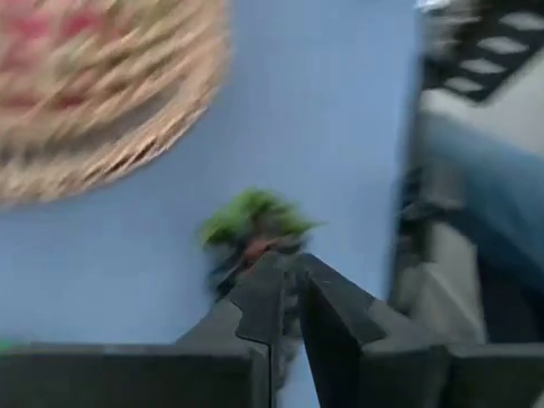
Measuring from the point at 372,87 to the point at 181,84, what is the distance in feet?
0.66

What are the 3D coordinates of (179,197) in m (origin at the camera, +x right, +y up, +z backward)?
(-0.073, 0.005, -0.285)

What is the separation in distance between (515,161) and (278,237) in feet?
1.61

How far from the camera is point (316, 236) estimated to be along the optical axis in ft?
0.98

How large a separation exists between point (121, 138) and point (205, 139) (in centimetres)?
6.9

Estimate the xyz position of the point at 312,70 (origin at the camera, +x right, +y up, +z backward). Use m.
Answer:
(0.041, 0.139, -0.386)

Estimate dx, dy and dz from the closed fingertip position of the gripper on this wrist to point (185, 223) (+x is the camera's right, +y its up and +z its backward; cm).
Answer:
(-7.0, 0.5, -16.7)

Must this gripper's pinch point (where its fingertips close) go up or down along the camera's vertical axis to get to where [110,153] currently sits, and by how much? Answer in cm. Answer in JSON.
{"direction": "up", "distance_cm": 6.0}

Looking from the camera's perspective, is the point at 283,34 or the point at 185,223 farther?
the point at 283,34

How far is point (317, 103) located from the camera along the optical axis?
366 mm

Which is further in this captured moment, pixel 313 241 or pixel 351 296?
pixel 313 241

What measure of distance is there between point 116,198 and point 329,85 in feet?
0.78

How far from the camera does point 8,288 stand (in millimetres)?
226

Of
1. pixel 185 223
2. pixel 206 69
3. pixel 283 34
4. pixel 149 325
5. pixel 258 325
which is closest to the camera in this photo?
pixel 258 325

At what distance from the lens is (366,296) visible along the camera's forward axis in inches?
3.00

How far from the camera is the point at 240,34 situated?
15.07 inches

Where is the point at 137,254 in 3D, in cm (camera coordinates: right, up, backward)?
(-9.6, -3.6, -25.7)

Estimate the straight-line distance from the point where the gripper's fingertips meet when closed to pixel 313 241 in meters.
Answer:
0.19

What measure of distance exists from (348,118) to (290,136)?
0.225 ft

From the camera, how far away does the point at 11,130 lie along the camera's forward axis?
0.25 meters

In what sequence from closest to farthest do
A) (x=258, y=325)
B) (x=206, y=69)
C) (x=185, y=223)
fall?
(x=258, y=325) → (x=185, y=223) → (x=206, y=69)

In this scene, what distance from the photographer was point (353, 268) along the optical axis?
294 millimetres

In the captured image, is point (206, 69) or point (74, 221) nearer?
point (74, 221)

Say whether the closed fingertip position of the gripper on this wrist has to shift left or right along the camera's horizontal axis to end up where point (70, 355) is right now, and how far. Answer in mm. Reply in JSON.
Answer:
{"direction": "left", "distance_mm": 23}

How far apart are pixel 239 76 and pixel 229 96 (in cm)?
2.9

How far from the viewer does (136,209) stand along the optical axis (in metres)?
0.27

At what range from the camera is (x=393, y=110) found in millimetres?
388
